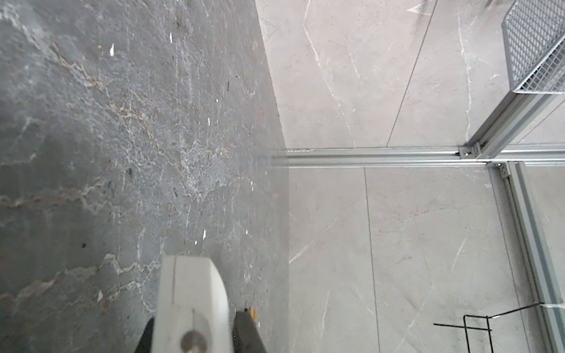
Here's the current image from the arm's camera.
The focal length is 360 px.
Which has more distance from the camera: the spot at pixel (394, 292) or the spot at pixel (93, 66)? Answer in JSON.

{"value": "spot at pixel (394, 292)"}

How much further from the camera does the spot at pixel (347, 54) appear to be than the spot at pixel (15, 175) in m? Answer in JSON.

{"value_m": 0.515}

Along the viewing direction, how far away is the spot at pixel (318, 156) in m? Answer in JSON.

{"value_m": 0.933}

